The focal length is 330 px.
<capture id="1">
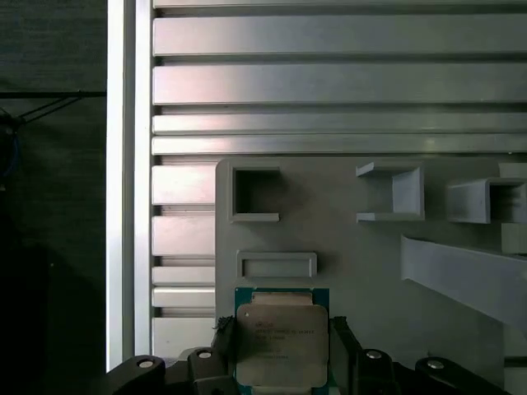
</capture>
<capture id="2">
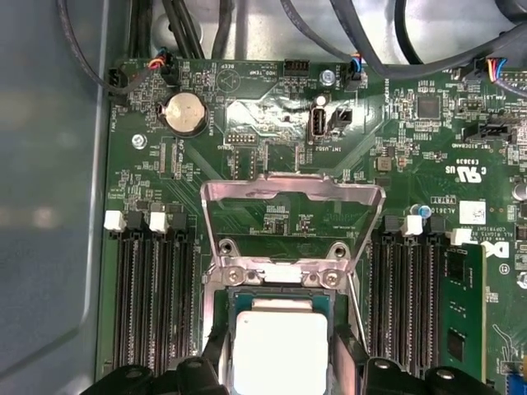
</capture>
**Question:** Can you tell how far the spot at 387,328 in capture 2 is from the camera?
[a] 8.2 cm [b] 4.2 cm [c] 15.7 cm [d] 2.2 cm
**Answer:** c

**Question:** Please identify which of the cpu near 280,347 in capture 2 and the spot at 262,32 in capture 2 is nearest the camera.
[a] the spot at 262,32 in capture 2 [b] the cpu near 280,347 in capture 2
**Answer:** b

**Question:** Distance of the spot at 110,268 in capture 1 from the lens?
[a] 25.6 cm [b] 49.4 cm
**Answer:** a

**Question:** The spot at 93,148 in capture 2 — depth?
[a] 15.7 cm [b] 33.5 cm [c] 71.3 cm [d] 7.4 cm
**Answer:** a

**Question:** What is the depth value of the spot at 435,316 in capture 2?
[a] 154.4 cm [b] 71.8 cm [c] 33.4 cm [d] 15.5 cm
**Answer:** d

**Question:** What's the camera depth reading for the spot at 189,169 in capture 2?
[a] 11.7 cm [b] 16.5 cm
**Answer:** b

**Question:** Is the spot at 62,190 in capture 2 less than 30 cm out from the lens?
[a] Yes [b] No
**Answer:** a

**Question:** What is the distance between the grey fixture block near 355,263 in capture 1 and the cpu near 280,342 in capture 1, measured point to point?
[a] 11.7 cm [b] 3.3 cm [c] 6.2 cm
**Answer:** a

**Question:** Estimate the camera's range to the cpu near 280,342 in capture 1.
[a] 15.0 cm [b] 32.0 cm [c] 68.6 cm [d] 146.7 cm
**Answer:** a

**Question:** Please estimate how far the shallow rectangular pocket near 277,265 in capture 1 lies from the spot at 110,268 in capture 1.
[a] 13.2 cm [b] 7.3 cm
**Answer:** a

